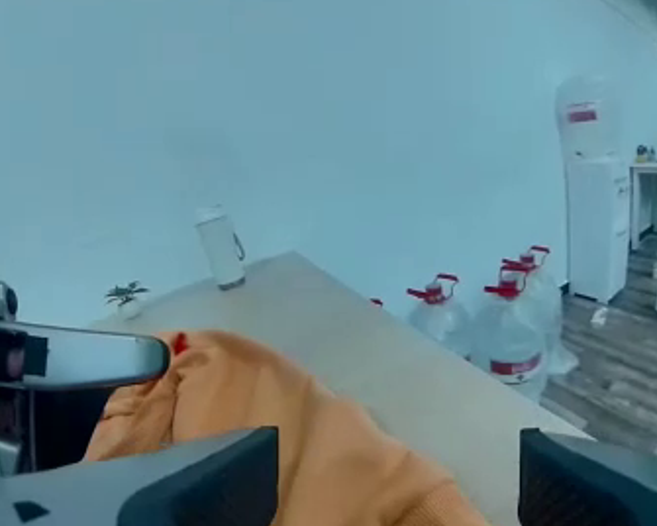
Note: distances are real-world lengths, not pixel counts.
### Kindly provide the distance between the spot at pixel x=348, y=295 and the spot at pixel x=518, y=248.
approx 125.6 centimeters

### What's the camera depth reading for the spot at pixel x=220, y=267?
I'd say 71.0 centimeters.

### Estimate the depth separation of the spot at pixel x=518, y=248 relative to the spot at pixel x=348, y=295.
It's 83.9 centimeters farther away.

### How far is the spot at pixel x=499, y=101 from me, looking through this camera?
114.2 centimeters or so.

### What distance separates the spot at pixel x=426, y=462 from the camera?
I'd say 13.7 centimeters.

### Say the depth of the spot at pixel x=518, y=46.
About 112.7 centimeters from the camera.

